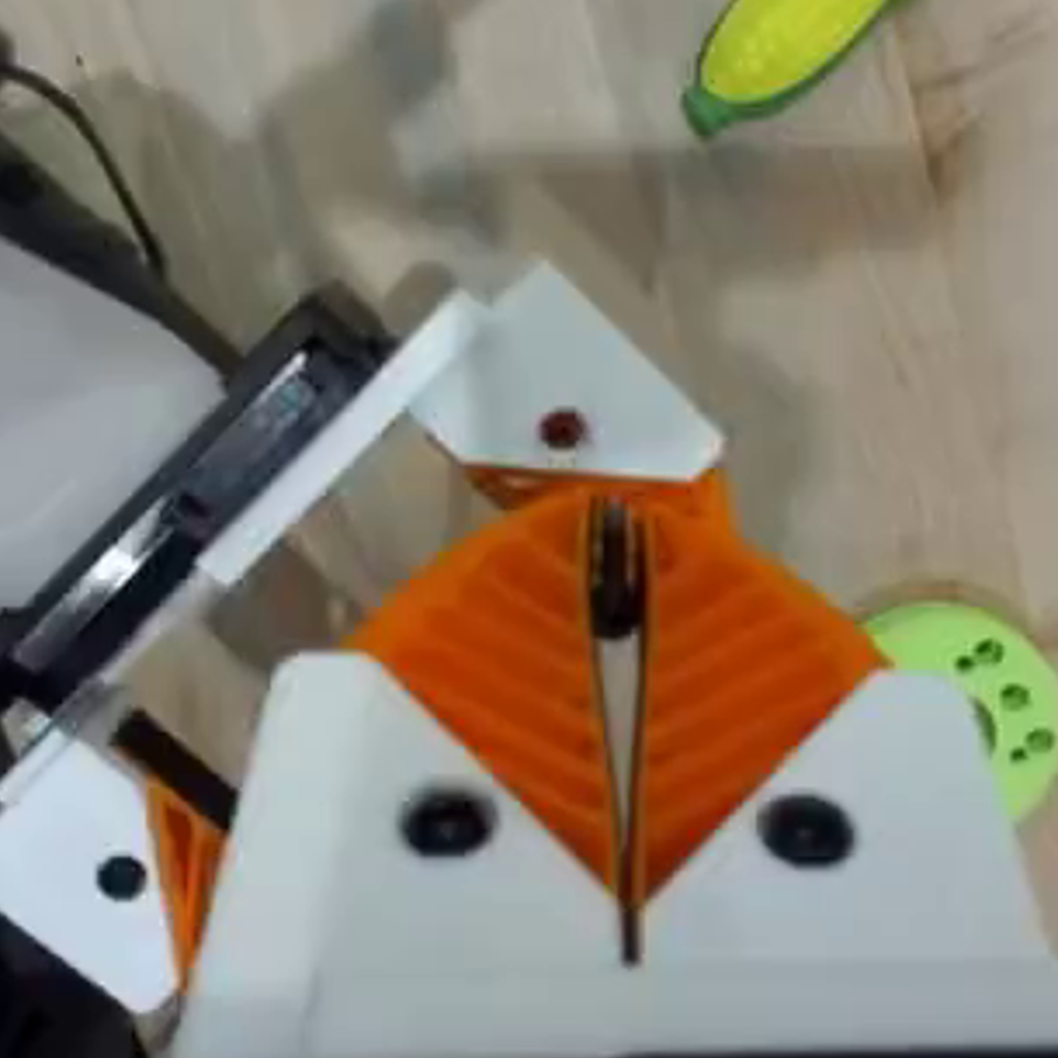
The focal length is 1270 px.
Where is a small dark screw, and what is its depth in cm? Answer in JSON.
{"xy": [563, 428], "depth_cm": 25.6}
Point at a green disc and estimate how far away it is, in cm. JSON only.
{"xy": [941, 636], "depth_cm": 42.9}
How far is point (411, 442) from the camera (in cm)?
43.1
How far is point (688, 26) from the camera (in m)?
0.401
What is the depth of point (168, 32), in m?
0.398
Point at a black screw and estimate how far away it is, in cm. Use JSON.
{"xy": [803, 820], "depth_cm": 12.1}
